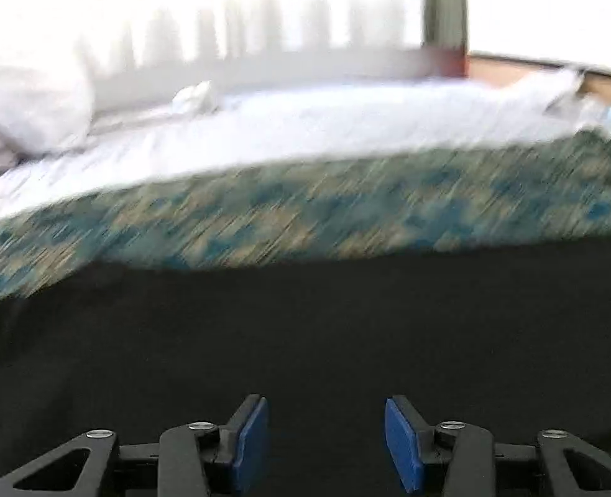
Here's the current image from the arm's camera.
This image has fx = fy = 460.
Prompt: What distance is the teal patterned bedspread near (331,206) from the camera at (mm)? Just the number.
Response: 504

Prompt: What distance is the white pillow near (41,100) from the camera at (mm)? Just the number.
Response: 942

Prompt: What distance is the spot at (463,363) from the camera at (mm)? Just the number.
Response: 250

Prompt: What distance is the spot at (606,130) from the camera at (mm)? Just the number.
Response: 723

Prompt: What distance is the spot at (84,51) from the camera at (mm)? Just the number.
Response: 1464

Prompt: What distance is the spot at (318,297) from the camera at (mm)? Just the number.
Response: 319

Prompt: Quick one: the spot at (189,116) nearer the lens than the spot at (595,112)?
Response: No.

